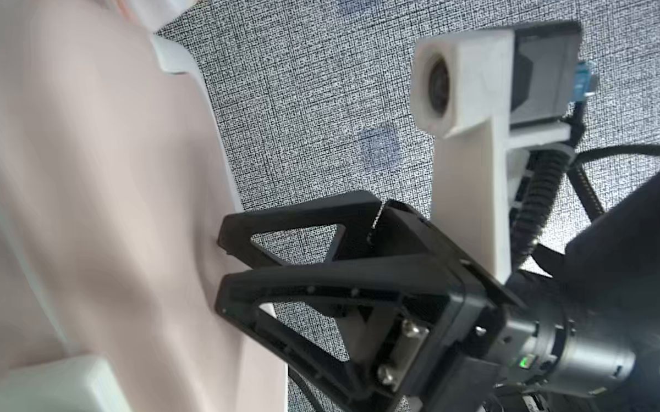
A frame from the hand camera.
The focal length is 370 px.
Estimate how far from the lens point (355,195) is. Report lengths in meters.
0.180 m
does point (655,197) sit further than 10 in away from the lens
no
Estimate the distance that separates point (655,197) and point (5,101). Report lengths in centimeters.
20.5 cm
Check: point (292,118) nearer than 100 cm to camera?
yes
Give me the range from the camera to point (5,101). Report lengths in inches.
2.8 in
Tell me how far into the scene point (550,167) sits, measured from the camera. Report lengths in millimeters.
160 mm
